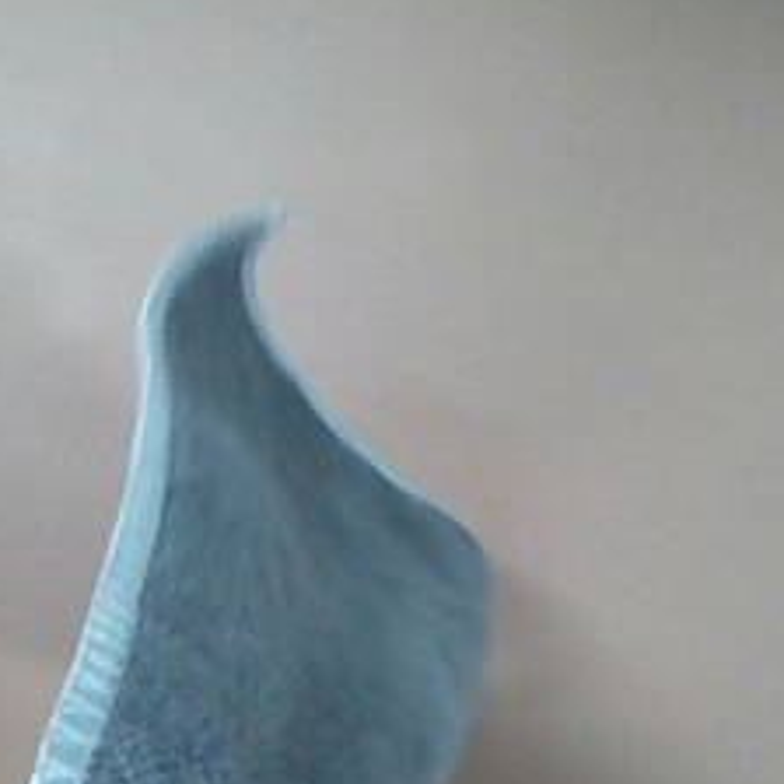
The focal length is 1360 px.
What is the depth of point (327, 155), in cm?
45.5
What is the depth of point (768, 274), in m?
0.439
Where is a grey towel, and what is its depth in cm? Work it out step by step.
Pixel: (278, 666)
Edge pixels: (96, 588), (477, 680)
Span in the image = √((477 - 96)² + (680 - 588)²) = 392 px
Real span ≈ 6.3 cm
Distance from the camera = focal length · real span / span in the image = 1360 · 6.3 / 392 = 21.9 cm
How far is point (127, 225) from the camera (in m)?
0.465
